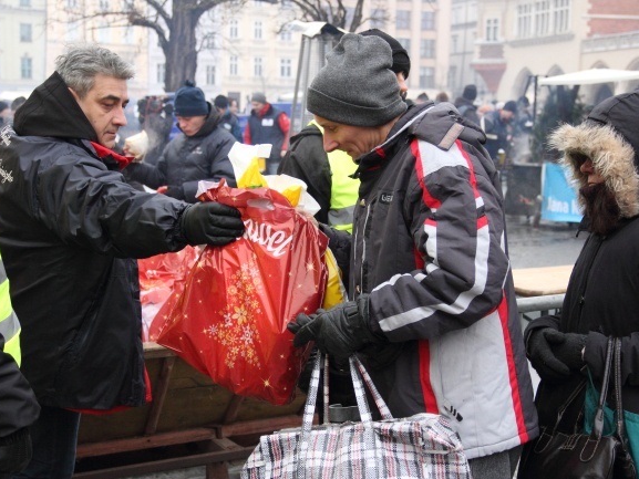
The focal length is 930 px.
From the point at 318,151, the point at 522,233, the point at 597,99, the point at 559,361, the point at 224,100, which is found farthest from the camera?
the point at 597,99

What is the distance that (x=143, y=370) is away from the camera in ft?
11.3

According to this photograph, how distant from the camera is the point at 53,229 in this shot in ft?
10.2

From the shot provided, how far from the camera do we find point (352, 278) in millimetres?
2964

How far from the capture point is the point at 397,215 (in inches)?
105

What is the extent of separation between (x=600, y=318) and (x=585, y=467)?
465 millimetres

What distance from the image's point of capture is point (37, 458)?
3300 millimetres

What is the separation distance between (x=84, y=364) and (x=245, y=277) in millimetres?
667

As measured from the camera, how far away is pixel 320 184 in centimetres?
450

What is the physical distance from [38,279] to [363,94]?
1314 mm

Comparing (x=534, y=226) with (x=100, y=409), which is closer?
(x=100, y=409)

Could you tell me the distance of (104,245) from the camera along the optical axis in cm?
305

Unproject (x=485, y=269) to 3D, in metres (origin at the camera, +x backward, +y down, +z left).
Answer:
(-2.55, 0.08, -0.45)

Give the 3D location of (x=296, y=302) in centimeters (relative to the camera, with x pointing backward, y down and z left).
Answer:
(-304, 21, 8)

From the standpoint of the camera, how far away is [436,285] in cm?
253

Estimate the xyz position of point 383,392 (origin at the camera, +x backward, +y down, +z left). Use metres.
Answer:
(-2.76, 0.45, -0.19)

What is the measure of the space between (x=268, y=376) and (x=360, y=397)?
488 millimetres

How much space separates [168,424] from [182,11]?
84.6 ft

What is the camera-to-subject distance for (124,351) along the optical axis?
332 cm

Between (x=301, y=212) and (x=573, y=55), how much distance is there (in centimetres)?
6931

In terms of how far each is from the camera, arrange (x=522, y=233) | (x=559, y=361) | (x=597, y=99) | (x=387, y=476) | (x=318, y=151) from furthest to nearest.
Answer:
(x=597, y=99), (x=522, y=233), (x=318, y=151), (x=559, y=361), (x=387, y=476)

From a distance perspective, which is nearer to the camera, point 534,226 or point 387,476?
point 387,476
